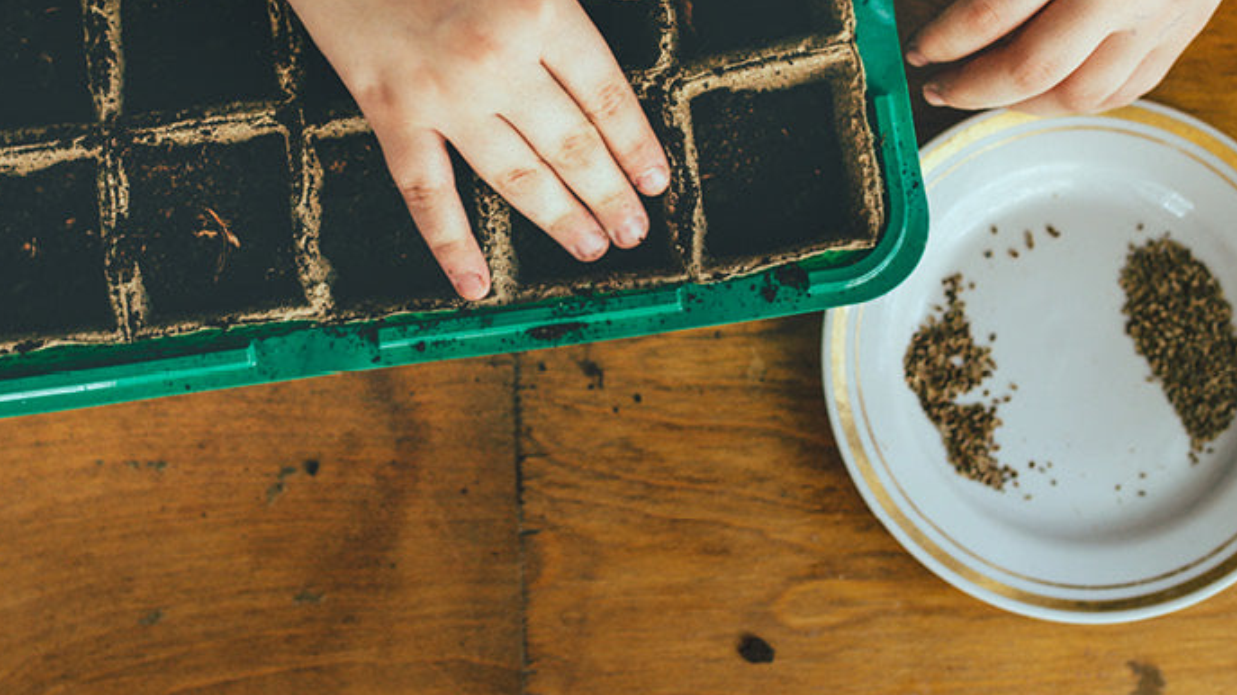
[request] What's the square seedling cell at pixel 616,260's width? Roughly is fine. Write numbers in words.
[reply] six centimetres
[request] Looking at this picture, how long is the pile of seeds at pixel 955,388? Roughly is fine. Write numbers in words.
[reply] seven centimetres
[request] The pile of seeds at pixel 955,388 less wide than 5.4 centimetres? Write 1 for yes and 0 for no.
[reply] 1
